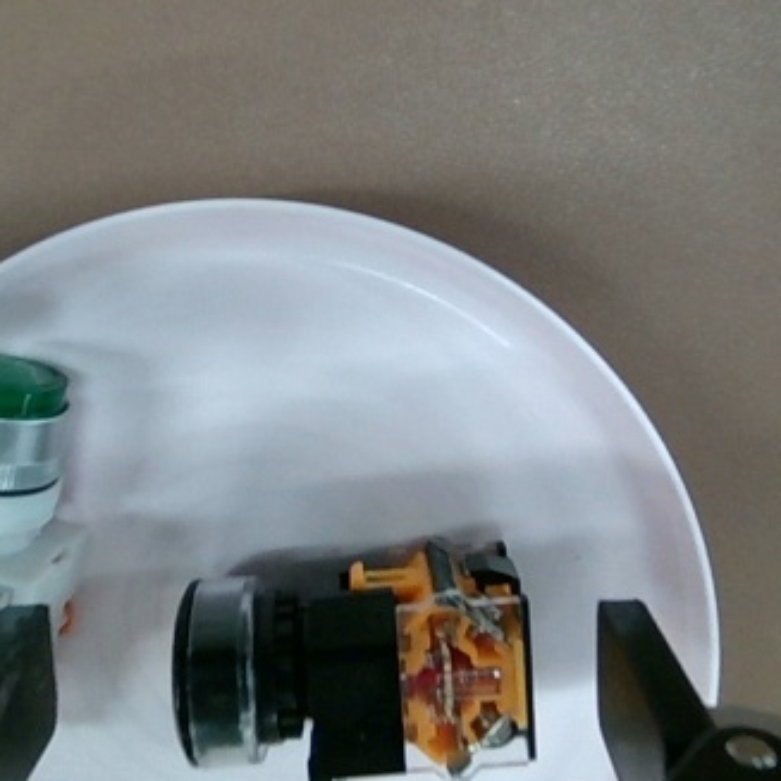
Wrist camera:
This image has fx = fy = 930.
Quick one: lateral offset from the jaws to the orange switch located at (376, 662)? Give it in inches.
0.4in right
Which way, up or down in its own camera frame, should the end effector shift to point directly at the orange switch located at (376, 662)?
down
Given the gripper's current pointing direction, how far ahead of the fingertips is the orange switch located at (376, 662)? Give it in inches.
about 0.4in
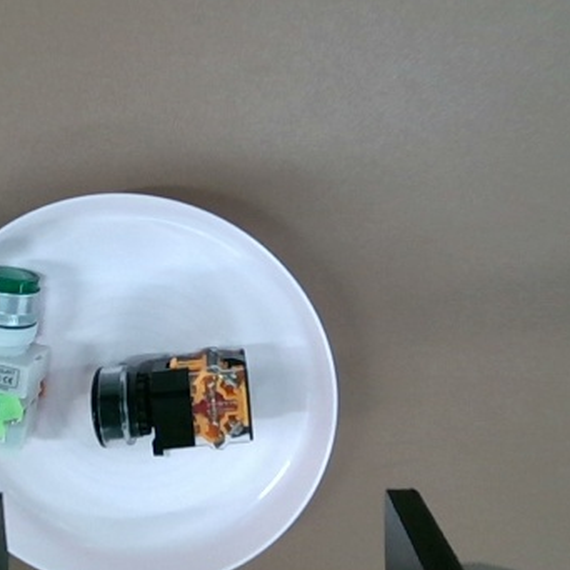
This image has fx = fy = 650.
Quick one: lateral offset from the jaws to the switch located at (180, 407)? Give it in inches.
0.5in left
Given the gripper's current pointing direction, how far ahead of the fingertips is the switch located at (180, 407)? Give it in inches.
about 4.3in
